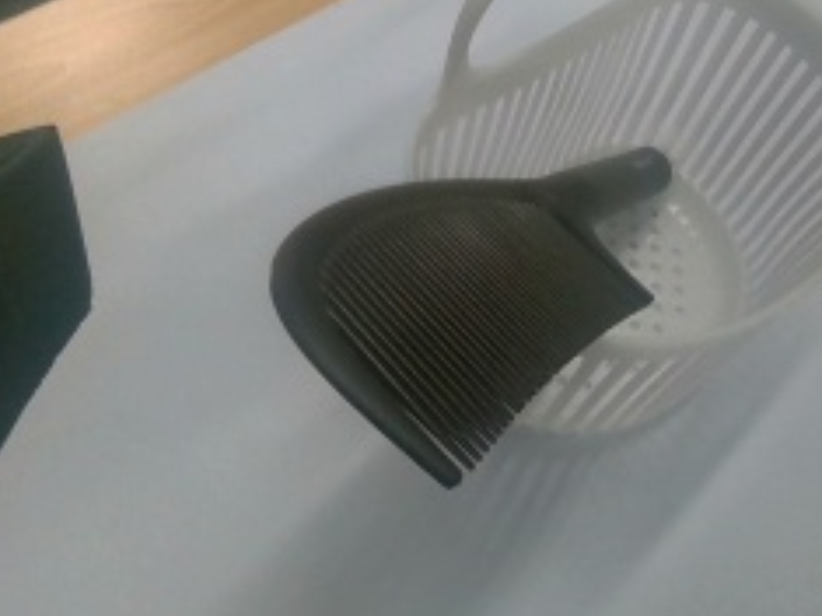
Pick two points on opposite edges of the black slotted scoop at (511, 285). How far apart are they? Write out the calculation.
True size ≈ 4.8 cm
Opposite edges: (416, 183), (576, 355)
Size in pixels = √((576 - 416)² + (355 - 183)²) = 235 px
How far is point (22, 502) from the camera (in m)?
0.22
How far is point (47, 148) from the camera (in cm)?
7.9
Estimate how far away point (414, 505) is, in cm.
23.1
